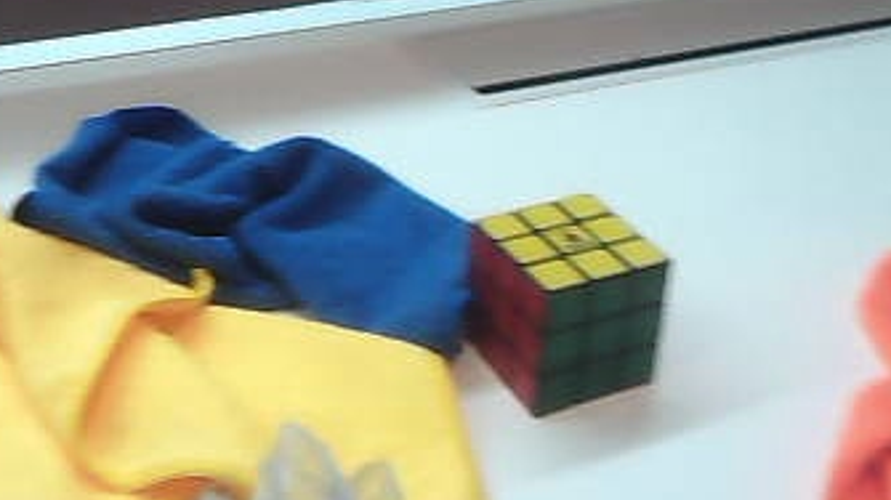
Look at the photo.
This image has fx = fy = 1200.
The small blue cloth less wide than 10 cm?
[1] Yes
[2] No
1
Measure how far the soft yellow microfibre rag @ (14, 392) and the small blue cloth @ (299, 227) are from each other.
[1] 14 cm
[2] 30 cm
1
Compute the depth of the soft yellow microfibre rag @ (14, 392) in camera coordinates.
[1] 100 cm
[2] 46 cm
2
